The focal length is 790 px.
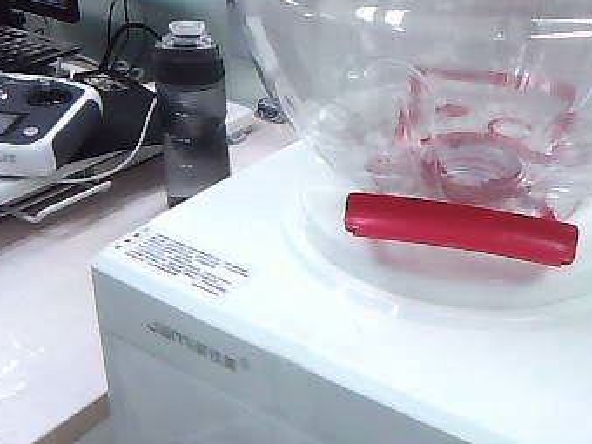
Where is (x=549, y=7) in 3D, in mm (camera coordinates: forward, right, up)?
(285, 94, 80)

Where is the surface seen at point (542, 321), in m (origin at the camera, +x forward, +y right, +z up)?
(0.375, 0.120, -0.049)

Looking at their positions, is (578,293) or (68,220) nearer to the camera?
(578,293)

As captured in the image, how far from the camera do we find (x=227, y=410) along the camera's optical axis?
41.1cm

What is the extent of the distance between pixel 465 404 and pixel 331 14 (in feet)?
0.56

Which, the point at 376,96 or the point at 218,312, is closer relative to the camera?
the point at 376,96

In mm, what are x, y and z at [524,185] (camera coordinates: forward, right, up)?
(354, 105, 17)

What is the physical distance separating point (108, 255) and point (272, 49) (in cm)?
15.0

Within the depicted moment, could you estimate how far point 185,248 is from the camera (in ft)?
1.45

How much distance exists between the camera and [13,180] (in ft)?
2.75

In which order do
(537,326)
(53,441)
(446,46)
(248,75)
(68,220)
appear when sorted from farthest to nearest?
(248,75) → (68,220) → (53,441) → (537,326) → (446,46)

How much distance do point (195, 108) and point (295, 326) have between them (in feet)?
1.63

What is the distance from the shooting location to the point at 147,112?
3.177 feet

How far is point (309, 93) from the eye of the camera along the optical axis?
360mm

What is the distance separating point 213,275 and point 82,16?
0.88 m

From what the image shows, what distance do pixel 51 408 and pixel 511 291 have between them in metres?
0.40

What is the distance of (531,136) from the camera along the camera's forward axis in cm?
32.9

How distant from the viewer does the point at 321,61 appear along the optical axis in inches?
13.40

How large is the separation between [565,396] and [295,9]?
202mm

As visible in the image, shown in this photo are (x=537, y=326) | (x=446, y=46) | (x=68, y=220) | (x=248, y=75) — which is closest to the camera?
(x=446, y=46)

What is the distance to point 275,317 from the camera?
0.39m

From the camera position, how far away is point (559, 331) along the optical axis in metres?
0.37

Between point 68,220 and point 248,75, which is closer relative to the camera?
point 68,220
